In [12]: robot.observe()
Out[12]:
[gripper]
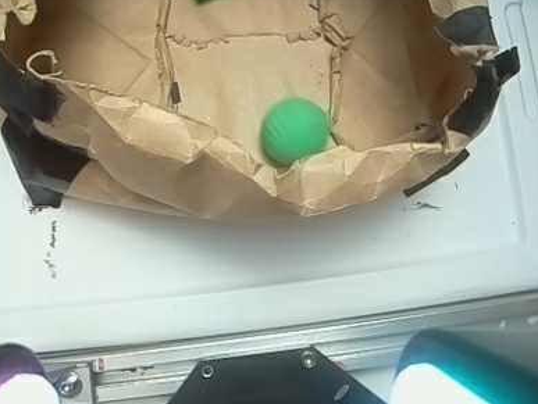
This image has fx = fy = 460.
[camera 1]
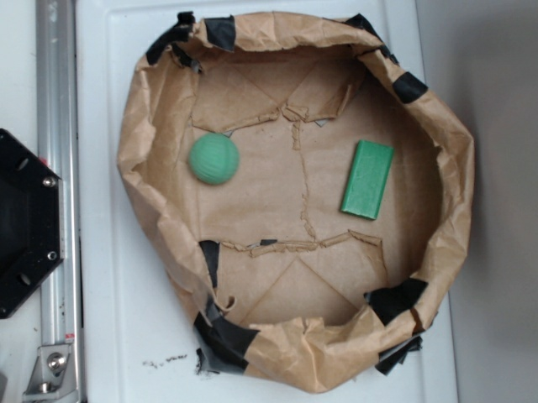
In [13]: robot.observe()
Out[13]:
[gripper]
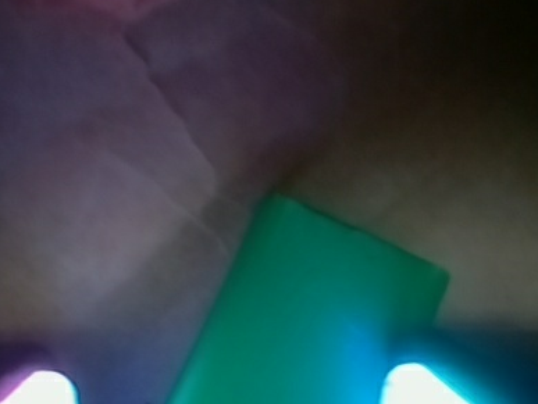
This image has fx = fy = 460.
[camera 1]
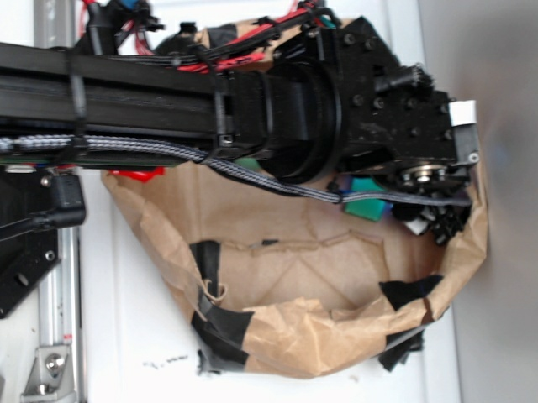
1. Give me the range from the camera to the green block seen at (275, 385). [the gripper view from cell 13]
9.0cm
